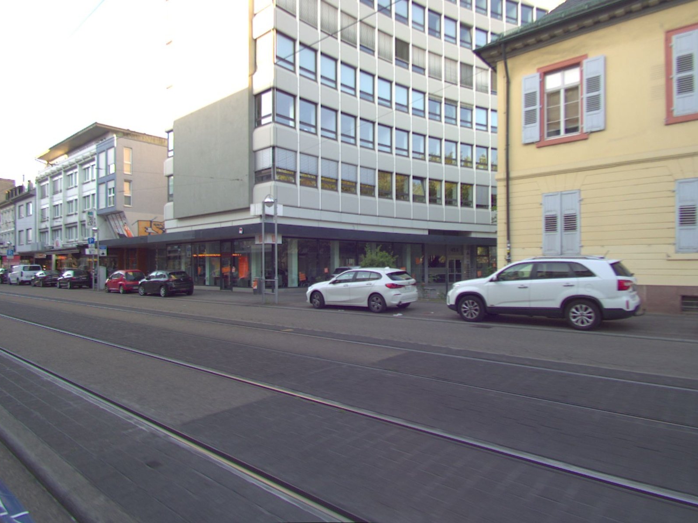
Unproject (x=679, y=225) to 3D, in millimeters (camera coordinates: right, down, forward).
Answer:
(9252, -1000, 12663)

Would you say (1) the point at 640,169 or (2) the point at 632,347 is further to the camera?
(1) the point at 640,169

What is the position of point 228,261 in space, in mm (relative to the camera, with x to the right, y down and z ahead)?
(-9005, 17, 32199)

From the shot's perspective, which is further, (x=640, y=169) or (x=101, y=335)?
(x=640, y=169)

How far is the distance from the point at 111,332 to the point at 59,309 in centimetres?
757

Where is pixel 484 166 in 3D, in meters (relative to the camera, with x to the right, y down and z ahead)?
(11.36, -7.74, 37.01)

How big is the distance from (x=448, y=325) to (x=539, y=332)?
2213mm

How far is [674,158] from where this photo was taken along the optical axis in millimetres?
12712

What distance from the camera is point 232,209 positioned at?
25.8 metres

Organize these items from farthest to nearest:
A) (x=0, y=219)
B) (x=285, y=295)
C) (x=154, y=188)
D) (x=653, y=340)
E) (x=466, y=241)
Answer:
1. (x=0, y=219)
2. (x=154, y=188)
3. (x=466, y=241)
4. (x=285, y=295)
5. (x=653, y=340)

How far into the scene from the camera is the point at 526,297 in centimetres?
1118

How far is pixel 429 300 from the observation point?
17788mm

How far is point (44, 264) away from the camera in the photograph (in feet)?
168

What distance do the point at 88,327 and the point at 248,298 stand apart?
38.6ft

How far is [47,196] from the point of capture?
49.5 m

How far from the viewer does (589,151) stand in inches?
553

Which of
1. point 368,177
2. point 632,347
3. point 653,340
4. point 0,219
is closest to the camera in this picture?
point 632,347

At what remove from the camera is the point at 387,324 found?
11639 millimetres

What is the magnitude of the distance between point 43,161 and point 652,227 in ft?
199

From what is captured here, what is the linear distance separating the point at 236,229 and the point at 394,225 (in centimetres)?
1247

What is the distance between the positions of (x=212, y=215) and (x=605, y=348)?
24.1 m

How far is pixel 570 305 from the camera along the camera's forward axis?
35.2 ft

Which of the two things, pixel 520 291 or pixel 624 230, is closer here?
pixel 520 291
